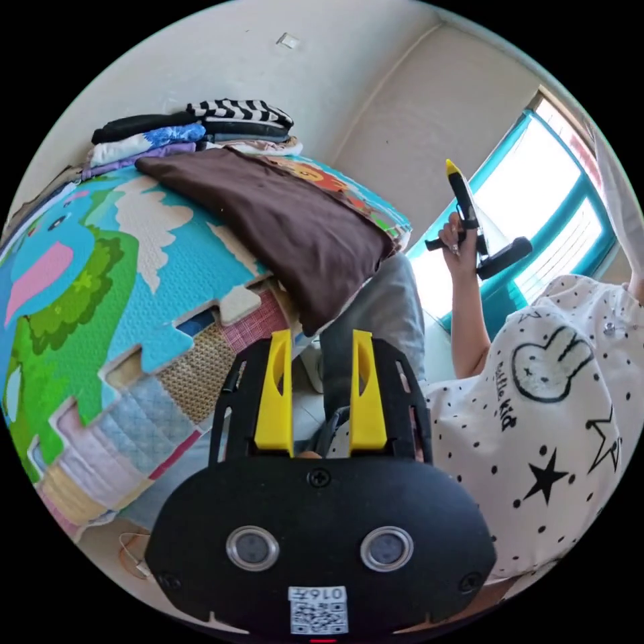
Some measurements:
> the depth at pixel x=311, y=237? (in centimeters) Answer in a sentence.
I'd estimate 26.7 centimeters.
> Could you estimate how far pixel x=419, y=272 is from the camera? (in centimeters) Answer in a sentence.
It's roughly 186.9 centimeters from the lens.
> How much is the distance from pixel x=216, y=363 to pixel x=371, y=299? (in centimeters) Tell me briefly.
Straight line: 40.0 centimeters.
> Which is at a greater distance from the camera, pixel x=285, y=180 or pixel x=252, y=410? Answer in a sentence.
My answer is pixel x=285, y=180.
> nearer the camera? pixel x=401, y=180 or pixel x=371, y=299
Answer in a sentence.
Pretty sure it's pixel x=371, y=299.
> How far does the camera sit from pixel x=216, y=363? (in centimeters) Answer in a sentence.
It's about 16.9 centimeters away.
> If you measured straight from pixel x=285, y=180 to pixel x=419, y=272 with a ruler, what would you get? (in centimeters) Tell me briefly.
roughly 190.2 centimeters
